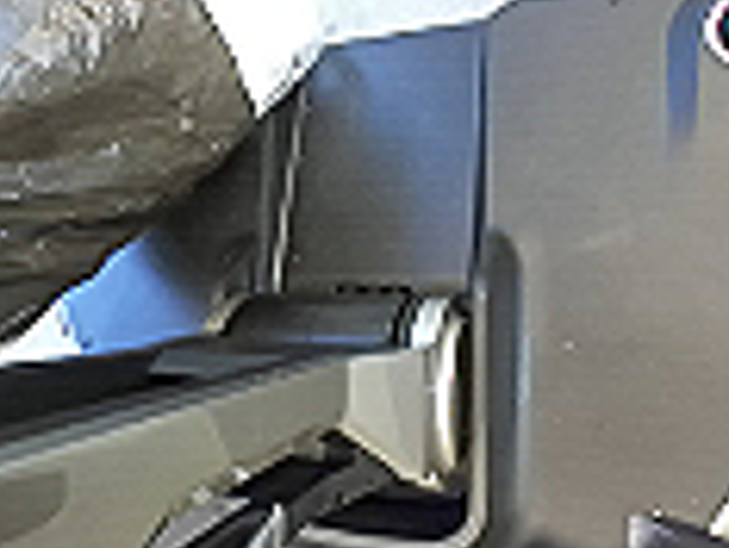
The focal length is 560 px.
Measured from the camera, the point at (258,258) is 50.2 cm away.
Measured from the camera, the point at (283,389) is 21.6 cm away.
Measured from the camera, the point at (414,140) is 47.8 cm away.
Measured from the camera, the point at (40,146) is 33.1 cm away.
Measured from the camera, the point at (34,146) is 32.9 cm away.
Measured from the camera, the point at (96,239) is 39.7 cm away.
